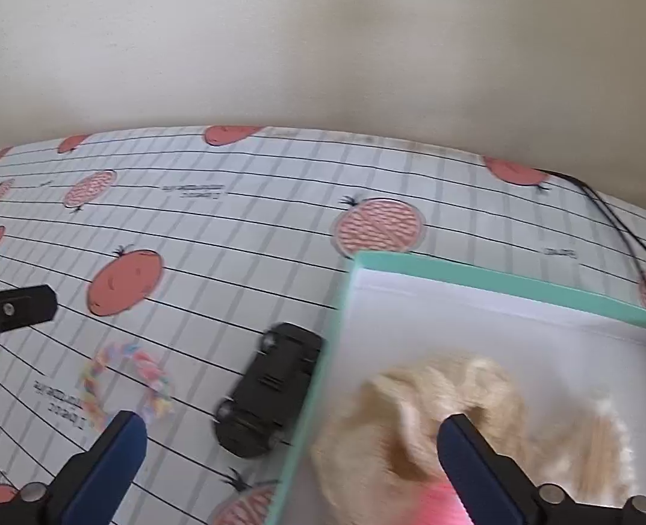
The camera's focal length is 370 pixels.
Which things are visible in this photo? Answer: The photo shows a black toy car, a pastel multicoloured ring-shaped band, a teal-rimmed tray holding cream and pink soft items, a white cloth with a fruit pattern and grid lines, a dark cable, a plain wall and parts of a gripper.
I'd like to know the distance between the spot at pixel (257, 395) and the wall at (283, 34). (Unit: cm) Answer: 33.6
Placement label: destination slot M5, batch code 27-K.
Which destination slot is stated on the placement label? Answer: The stated destination slot is M5.
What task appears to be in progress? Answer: The gripper appears to be moving small items into or out of a tray, although a single photo does not show which.
need distance the black toy car at (271, 396) to the spot at pixel (514, 119)
(Unit: cm) Answer: 34.7
distance from camera to the black toy car at (271, 396) in cm? Answer: 18.1
depth from camera for the point at (433, 414)
(Unit: cm) Answer: 14.6
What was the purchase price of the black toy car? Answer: The purchase price of the black toy car cannot be determined from the photo.
